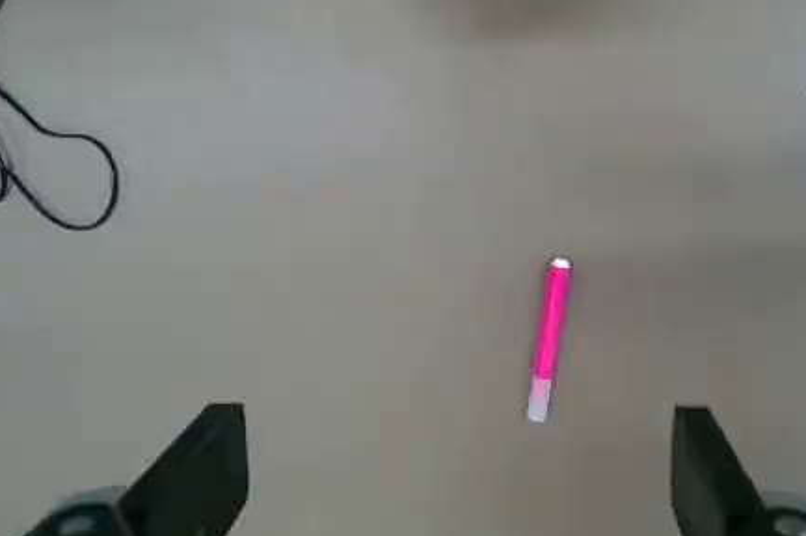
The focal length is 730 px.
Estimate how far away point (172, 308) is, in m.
0.582
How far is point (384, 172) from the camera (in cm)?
57.7
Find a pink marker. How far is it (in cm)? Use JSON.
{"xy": [550, 337], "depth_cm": 57.6}
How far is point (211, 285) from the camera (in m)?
0.581
